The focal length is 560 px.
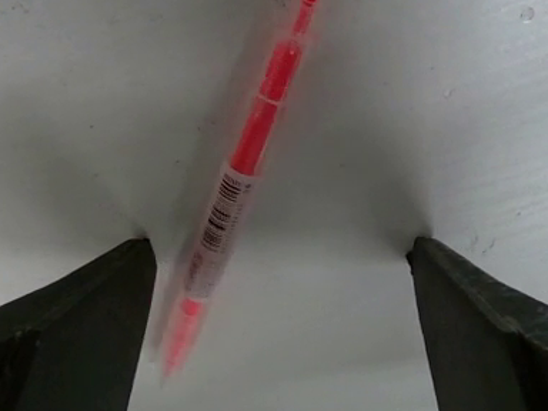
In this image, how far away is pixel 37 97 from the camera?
119 millimetres

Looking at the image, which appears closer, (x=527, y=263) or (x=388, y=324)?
(x=527, y=263)

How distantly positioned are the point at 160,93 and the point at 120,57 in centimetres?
1.1

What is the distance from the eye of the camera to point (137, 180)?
5.26 inches

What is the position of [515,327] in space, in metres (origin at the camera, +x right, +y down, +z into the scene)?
(0.037, 0.018, 0.083)

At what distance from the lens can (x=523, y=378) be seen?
64mm

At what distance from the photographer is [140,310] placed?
0.127 m

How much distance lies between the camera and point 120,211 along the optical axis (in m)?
0.141

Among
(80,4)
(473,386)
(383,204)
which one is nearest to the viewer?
(473,386)

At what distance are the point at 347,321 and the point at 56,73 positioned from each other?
10.6 cm

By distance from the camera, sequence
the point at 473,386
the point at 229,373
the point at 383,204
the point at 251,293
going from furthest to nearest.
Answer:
the point at 229,373
the point at 251,293
the point at 383,204
the point at 473,386

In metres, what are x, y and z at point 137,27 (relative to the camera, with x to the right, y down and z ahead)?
(-0.026, -0.034, 0.106)

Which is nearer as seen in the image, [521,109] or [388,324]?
[521,109]

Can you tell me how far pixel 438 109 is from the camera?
0.377ft

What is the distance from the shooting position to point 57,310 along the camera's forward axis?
0.314 ft

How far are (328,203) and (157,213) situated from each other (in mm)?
43

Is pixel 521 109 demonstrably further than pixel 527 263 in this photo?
No

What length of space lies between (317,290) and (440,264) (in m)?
0.052

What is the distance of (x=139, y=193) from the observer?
5.38 inches

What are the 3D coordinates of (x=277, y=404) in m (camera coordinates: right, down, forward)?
(0.001, 0.073, 0.207)

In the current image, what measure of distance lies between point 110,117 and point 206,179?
0.083ft

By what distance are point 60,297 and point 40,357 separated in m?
0.020

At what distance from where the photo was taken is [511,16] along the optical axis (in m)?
0.100
